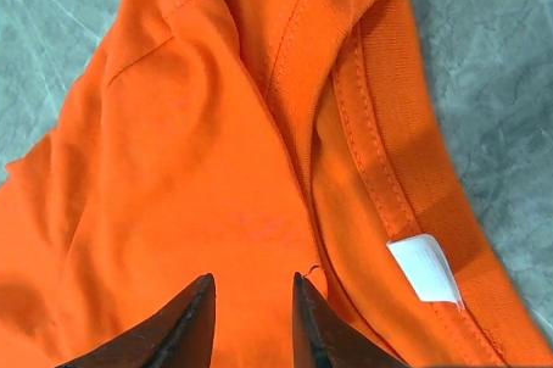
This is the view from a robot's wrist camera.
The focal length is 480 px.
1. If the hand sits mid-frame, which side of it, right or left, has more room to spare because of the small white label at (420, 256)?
Left
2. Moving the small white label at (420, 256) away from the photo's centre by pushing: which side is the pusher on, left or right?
Left
